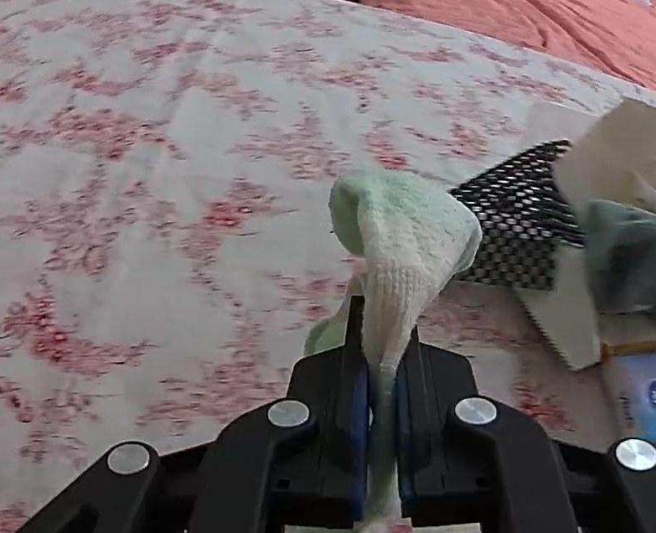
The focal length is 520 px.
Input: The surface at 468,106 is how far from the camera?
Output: 370 millimetres
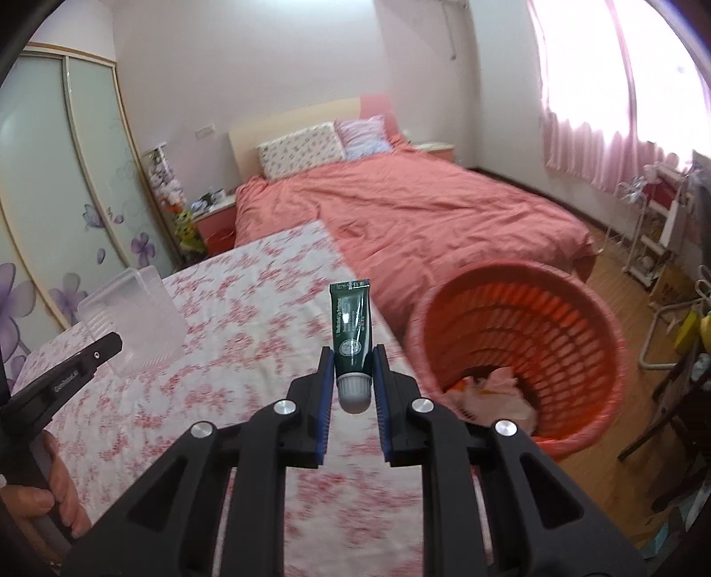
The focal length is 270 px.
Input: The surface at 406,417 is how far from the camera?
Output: 74 millimetres
